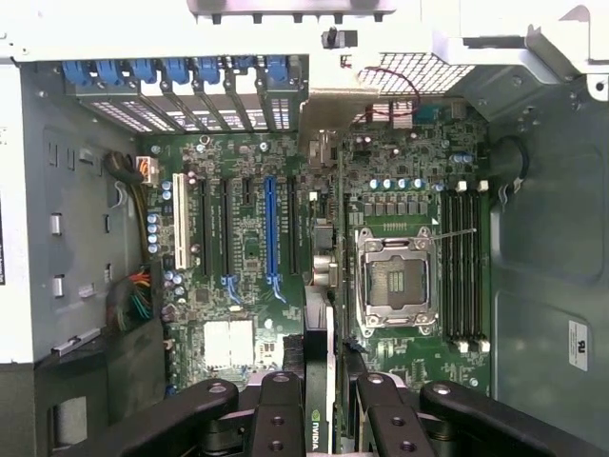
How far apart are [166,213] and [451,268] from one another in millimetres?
271

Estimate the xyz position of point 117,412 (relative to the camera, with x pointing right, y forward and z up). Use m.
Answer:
(-0.124, 0.246, -0.120)

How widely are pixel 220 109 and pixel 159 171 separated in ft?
0.336

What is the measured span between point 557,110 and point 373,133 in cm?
14.5

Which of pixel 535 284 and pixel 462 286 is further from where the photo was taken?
pixel 462 286

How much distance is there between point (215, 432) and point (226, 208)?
0.270 meters

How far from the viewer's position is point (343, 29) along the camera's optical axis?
0.200 meters

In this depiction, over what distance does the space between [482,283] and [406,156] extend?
0.459 ft

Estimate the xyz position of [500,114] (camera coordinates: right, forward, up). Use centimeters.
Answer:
(15.2, 28.5, 9.1)

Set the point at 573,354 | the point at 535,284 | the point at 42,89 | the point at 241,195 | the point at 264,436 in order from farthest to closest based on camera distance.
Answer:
the point at 241,195 > the point at 535,284 > the point at 573,354 > the point at 42,89 > the point at 264,436

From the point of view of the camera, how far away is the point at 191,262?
34.5cm

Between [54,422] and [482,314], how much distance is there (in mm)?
346

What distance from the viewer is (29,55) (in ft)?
0.643

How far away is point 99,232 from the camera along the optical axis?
10.97 inches

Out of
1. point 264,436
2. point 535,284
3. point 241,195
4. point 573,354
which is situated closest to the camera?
point 264,436

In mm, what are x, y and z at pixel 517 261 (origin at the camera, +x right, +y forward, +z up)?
(180, 313, -24)

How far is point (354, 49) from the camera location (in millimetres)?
200

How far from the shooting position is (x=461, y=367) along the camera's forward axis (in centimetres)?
35.6

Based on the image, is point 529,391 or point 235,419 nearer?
point 235,419

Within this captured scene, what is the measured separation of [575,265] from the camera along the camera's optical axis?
23.8 cm

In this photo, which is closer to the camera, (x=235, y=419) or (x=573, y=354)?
(x=235, y=419)

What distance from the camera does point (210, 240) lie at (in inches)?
13.65

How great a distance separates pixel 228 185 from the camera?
0.347 meters
